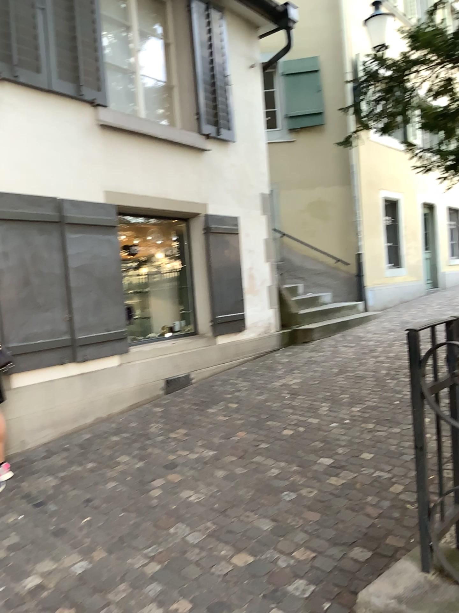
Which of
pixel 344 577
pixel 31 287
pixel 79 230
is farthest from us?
pixel 79 230

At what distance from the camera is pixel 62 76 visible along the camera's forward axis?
4504mm

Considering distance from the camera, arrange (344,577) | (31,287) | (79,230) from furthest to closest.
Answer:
1. (79,230)
2. (31,287)
3. (344,577)

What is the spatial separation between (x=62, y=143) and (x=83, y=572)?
3509 millimetres

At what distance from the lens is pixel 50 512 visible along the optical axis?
120 inches

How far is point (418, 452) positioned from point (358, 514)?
4.09 ft

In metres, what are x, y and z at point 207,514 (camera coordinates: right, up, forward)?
(-0.13, -1.18, 2.86)

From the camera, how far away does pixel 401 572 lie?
1.68 m

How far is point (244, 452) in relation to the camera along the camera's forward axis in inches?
144

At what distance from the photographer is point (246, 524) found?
8.95ft

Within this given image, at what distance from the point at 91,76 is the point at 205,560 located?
13.8ft

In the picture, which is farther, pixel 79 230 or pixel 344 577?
pixel 79 230

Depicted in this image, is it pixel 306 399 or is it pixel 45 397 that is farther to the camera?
pixel 306 399

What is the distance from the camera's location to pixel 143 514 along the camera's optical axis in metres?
2.91

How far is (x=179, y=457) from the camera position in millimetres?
3686

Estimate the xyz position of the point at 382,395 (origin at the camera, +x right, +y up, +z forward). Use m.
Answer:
(1.37, -0.81, 4.59)

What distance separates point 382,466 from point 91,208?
3289mm

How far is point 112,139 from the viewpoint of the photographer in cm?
493

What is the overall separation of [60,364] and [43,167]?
169 centimetres

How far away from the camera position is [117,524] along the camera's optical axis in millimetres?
2834

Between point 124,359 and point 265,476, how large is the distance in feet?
7.20

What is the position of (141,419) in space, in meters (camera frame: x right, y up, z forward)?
(-0.81, -1.03, 4.59)
